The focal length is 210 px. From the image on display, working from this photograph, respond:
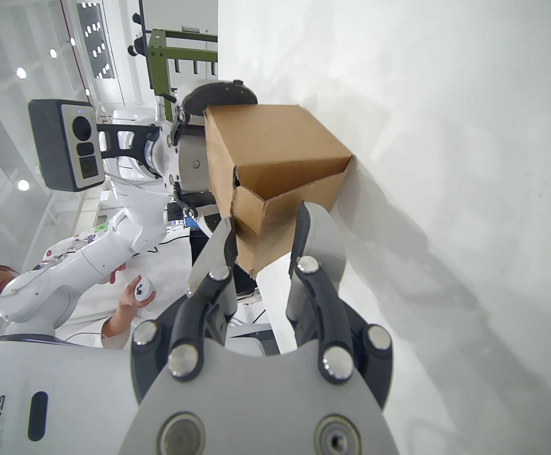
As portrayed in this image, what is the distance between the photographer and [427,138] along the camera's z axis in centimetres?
8.8

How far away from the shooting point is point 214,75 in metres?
1.345

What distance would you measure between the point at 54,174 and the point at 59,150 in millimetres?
21

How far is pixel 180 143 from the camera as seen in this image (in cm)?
17.7

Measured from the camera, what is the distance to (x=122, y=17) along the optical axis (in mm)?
4186

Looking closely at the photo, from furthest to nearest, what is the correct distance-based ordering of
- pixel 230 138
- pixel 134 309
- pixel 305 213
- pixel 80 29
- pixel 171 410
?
pixel 80 29 > pixel 134 309 > pixel 230 138 > pixel 305 213 > pixel 171 410

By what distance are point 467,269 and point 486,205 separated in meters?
0.027

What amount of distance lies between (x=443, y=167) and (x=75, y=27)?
7.758 meters

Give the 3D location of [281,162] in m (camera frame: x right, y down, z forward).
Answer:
(0.006, -0.029, 0.113)

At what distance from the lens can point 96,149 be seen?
0.160 metres

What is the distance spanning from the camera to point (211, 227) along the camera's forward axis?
0.195 m

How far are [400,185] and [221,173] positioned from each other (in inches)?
4.11

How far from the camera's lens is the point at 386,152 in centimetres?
10.8

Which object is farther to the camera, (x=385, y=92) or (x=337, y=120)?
(x=337, y=120)

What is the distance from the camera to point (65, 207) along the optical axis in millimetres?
4747

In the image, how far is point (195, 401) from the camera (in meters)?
0.048

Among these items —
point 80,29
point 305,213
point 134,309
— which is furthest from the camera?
point 80,29

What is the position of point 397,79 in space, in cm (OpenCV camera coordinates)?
(6.2, -6.6, 9.6)

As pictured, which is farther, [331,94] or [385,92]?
[331,94]

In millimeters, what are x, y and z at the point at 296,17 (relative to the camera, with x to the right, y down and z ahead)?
(21, -163, 161)

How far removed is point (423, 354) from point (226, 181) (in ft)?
0.484

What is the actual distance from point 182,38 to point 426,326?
3.766 ft

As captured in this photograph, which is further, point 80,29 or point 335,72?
point 80,29
